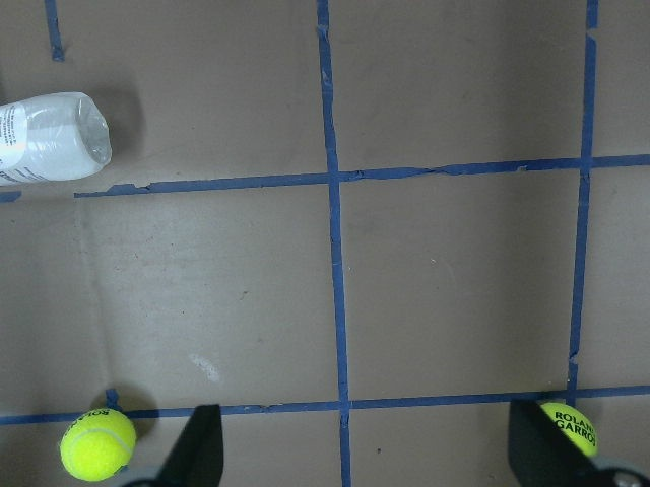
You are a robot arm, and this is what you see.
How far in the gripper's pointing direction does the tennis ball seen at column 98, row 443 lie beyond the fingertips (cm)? Approx. 27.0 centimeters.
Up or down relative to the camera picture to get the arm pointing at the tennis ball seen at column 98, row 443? Down.
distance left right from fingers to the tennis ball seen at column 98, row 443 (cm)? 23.0 centimeters to the left.
